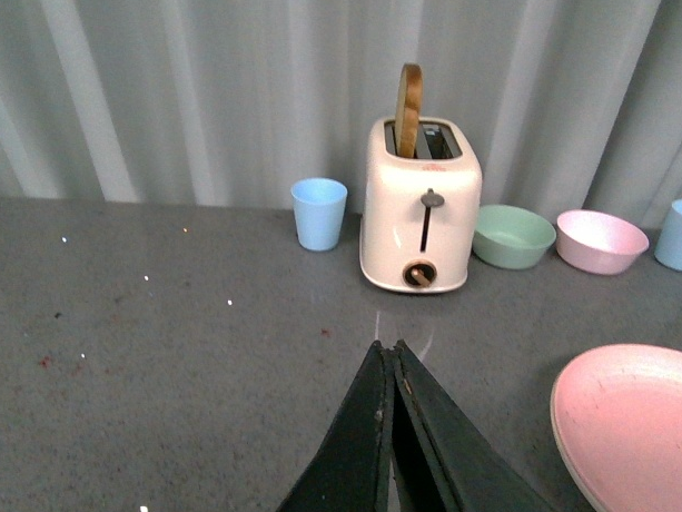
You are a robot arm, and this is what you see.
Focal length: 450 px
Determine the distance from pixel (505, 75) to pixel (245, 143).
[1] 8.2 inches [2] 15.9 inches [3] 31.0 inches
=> [2]
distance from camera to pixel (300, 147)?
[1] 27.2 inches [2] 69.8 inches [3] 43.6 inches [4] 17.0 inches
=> [1]
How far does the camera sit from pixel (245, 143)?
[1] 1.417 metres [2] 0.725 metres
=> [2]
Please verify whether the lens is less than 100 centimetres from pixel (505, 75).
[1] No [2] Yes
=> [2]
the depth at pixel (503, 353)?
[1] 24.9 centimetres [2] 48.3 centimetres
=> [2]
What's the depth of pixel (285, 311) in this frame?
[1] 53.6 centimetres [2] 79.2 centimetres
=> [1]
